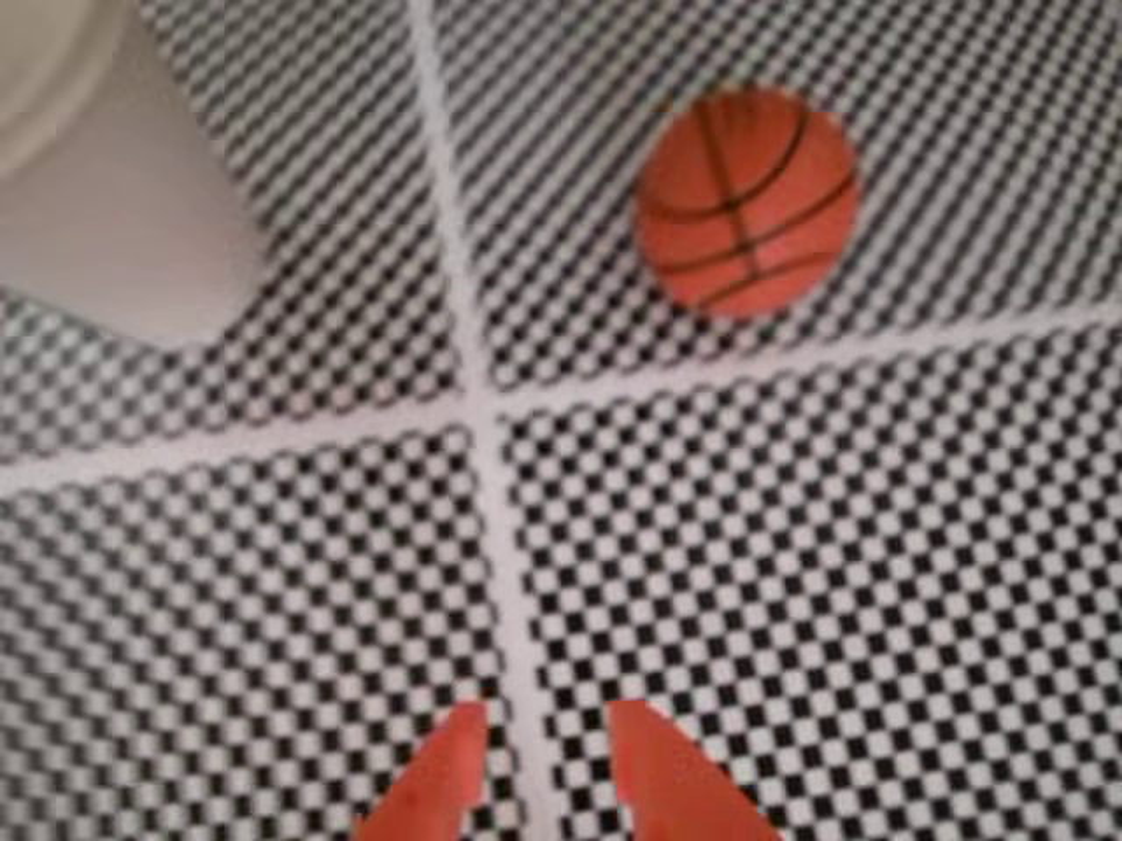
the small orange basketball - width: 0.054 m
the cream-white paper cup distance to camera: 0.123 m
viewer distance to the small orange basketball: 0.143 m
